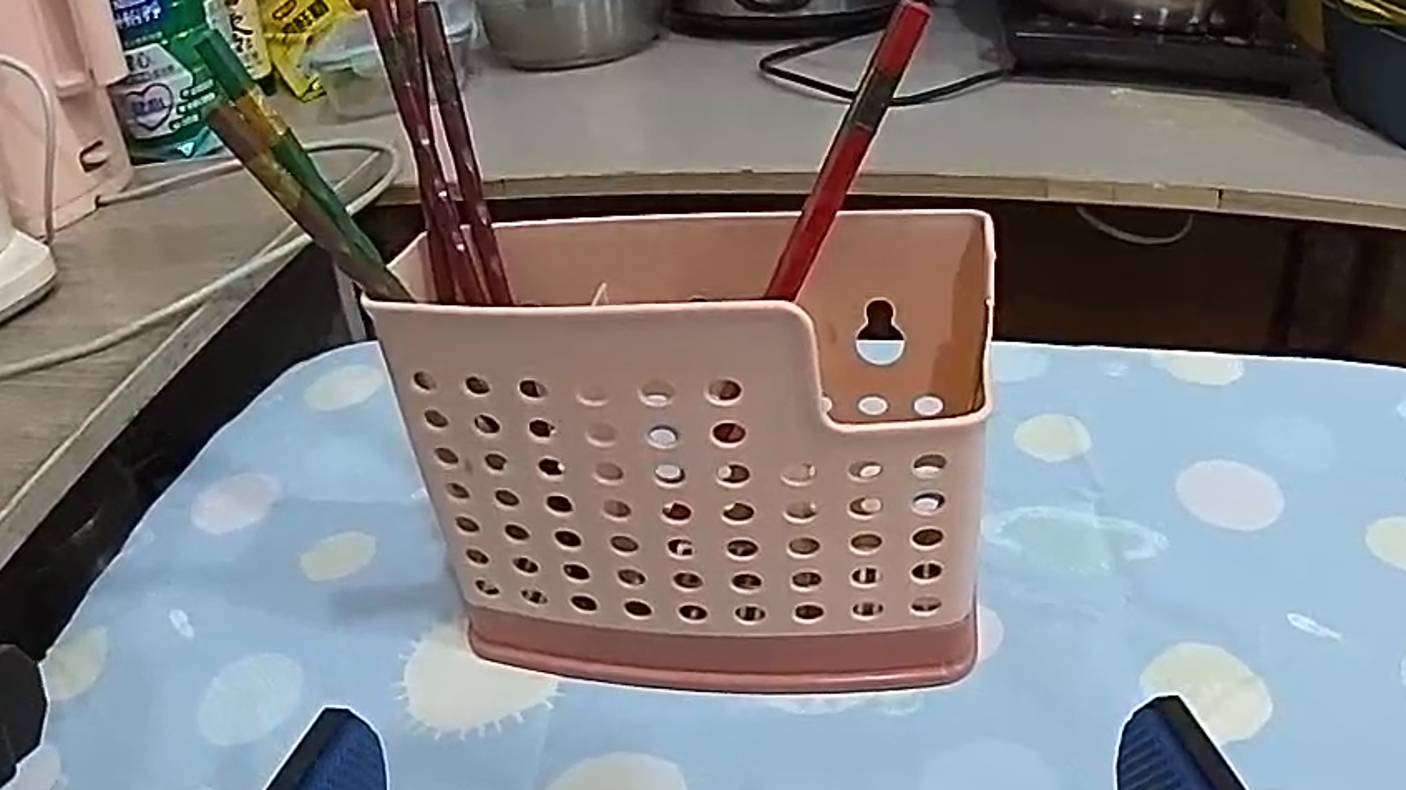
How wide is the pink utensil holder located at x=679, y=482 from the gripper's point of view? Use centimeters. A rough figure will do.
18 cm
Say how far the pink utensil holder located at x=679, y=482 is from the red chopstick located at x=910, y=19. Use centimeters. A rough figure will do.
15 cm
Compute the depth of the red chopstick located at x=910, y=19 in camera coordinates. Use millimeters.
271 mm
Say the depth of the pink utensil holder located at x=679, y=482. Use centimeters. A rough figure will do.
31 cm
